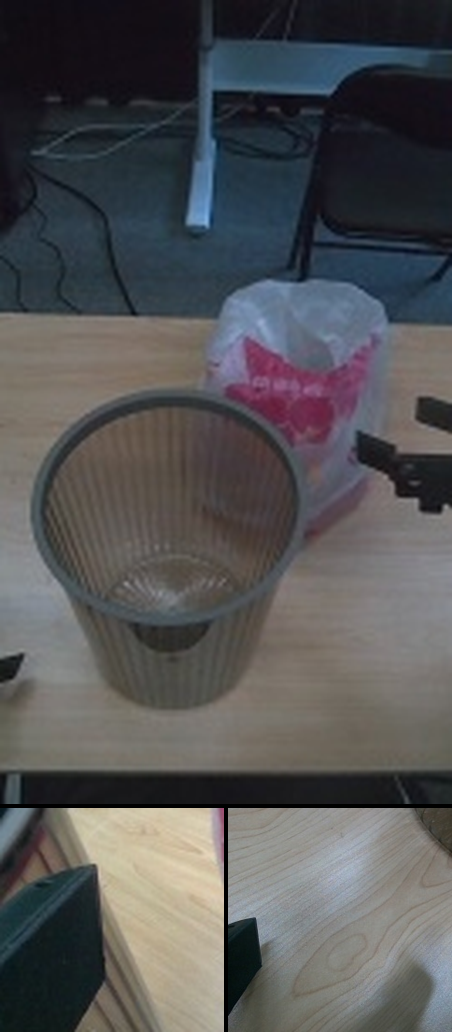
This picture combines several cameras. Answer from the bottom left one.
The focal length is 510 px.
**Question:** What's the straight distance from the point at (157, 995) over to the point at (152, 930)?
(A) 75 mm
(B) 37 mm
**Answer:** (A) 75 mm

**Question:** What's the straight distance from the point at (89, 839) over to the point at (169, 837)?
(A) 105 mm
(B) 32 mm
(C) 18 mm
(D) 58 mm
**Answer:** (A) 105 mm

**Question:** What's the straight distance from the point at (204, 1028) over to the point at (61, 937)?
(A) 595 mm
(B) 320 mm
**Answer:** (B) 320 mm

